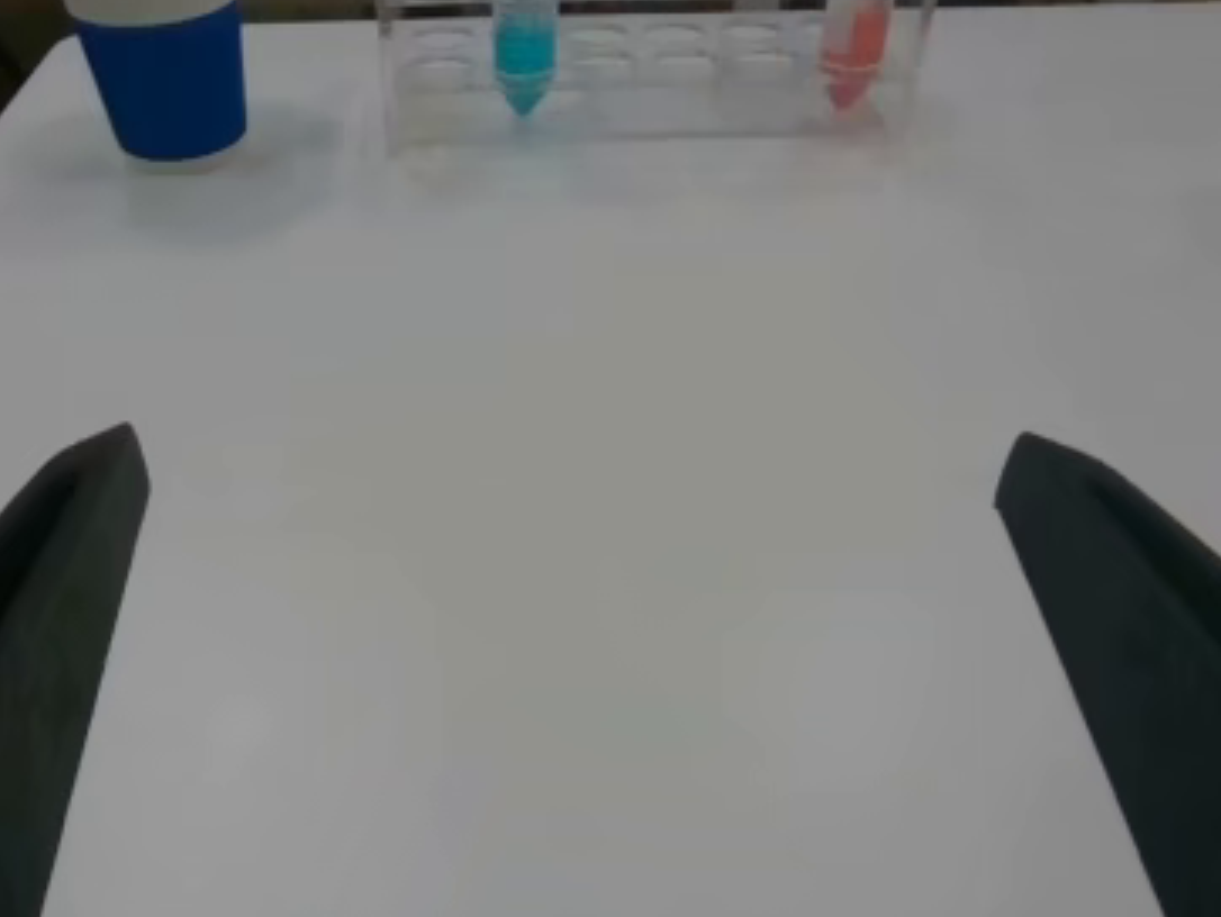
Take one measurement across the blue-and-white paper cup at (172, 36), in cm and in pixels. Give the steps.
Actual size ≈ 6.3 cm
Opposite edges: (82, 41), (237, 34)
Size in the image = sqrt((237 - 82)^2 + (41 - 34)^2) = 155 px
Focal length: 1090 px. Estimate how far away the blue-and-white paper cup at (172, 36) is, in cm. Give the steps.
Distance from the camera = focal length * actual size / size in the image = 1090 * 6.3 / 155 = 44.3 cm
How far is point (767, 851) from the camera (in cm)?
24.3
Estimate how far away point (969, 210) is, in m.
0.450
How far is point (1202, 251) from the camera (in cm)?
42.4
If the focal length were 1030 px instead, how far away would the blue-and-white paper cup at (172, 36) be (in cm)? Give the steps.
Distance from the camera = focal length * actual size / size in the image = 1030 * 6.3 / 155 = 41.9 cm
